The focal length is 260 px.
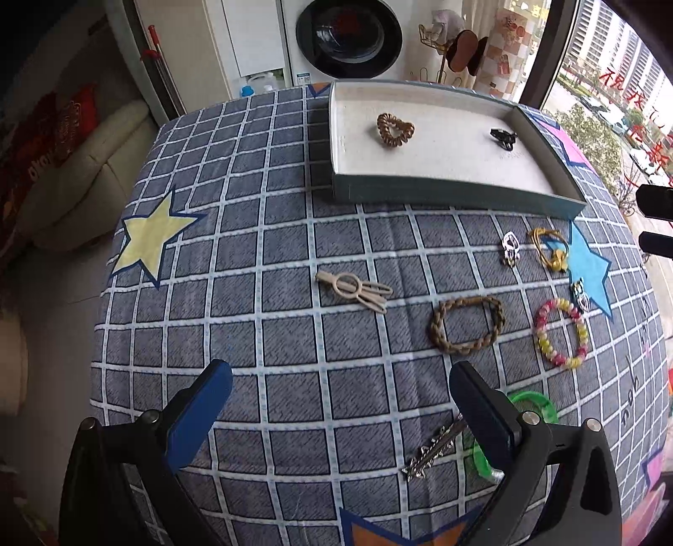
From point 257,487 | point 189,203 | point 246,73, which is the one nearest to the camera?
point 257,487

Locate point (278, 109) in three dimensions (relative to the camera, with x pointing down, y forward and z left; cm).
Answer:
(-25.0, 29.6, 8.5)

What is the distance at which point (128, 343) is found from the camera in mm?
174

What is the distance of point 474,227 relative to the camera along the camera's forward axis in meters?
0.207

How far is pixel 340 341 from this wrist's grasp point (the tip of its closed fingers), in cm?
4.3

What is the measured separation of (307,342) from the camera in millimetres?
174

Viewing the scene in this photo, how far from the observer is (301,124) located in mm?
275

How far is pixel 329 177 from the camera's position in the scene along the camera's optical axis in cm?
23.3

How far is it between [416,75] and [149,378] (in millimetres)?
1624

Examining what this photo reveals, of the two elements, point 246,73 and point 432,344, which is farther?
point 246,73

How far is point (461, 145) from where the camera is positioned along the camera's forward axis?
0.817 ft

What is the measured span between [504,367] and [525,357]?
0.93 inches

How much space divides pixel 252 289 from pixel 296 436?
0.367 feet

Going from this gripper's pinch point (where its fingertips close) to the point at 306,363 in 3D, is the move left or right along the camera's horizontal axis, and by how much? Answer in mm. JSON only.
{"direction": "left", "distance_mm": 22}

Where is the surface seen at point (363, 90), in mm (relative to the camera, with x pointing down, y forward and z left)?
(-269, 279, -33)

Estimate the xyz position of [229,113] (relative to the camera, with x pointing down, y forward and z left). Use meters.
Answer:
(-0.264, 0.303, 0.167)

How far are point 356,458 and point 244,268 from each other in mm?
163

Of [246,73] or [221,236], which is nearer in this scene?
[221,236]

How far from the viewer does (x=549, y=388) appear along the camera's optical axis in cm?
14.8

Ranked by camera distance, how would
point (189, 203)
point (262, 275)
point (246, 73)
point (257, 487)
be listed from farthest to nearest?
point (246, 73) > point (189, 203) > point (262, 275) > point (257, 487)

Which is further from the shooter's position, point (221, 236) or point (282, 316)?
point (221, 236)

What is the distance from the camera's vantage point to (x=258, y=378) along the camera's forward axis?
16.5cm

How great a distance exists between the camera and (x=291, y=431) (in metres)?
0.150

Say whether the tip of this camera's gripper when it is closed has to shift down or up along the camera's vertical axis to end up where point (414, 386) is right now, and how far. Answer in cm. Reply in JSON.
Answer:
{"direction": "down", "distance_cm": 3.2}

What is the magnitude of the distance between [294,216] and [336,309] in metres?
0.091

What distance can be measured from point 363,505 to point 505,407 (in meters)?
0.128

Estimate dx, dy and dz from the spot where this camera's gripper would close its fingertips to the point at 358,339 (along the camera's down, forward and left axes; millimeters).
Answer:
(1, 43, -13)
